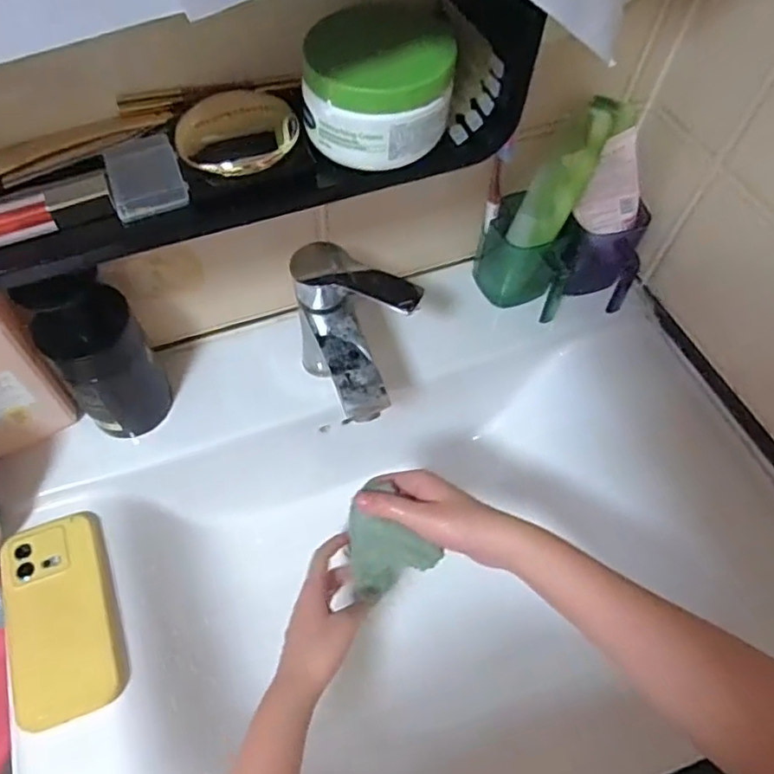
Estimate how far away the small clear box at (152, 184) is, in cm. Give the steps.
Edges: (134, 139), (156, 215)
True size parallel to the image plane: about 5.0 cm
Size in pixels = sqrt((156 - 134)^2 + (215 - 139)^2) = 79 px
Focal length: about 610 px
Depth = focal length * true size / size in pixels = 610 * 5.0 / 79 = 38.6 cm
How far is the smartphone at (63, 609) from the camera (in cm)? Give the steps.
Edges: (43, 523), (75, 719)
True size parallel to the image plane: about 17.2 cm
Size in pixels = sqrt((75 - 43)^2 + (719 - 523)^2) = 199 px
Depth = focal length * true size / size in pixels = 610 * 17.2 / 199 = 52.7 cm
